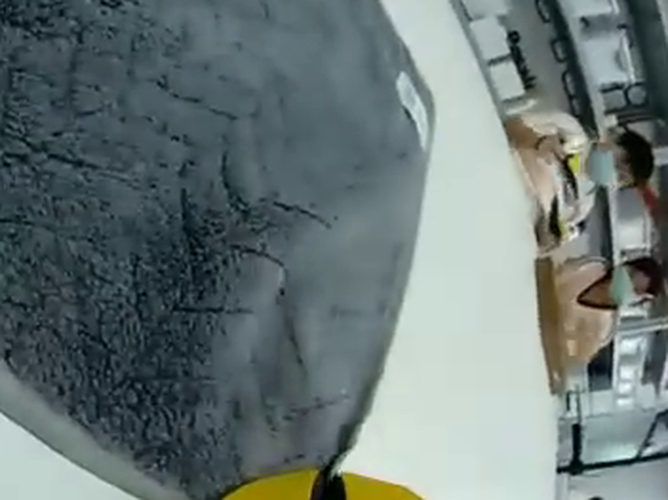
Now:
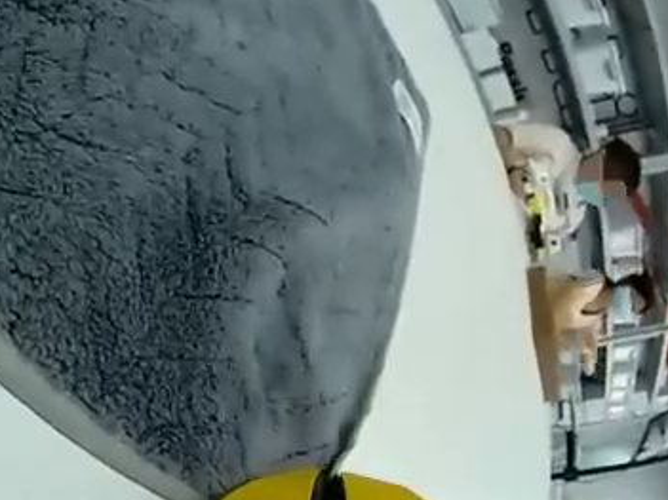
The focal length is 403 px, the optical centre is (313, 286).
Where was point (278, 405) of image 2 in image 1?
[276, 412]
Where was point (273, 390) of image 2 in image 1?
[270, 397]
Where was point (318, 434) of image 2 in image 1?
[317, 437]
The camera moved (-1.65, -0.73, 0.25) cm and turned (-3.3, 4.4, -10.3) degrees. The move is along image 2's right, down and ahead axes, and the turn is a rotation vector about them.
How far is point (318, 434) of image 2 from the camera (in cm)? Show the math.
Same point in image 1: (317, 437)
Lens distortion: too large to triangulate
Depth by eye: about 11.9 cm
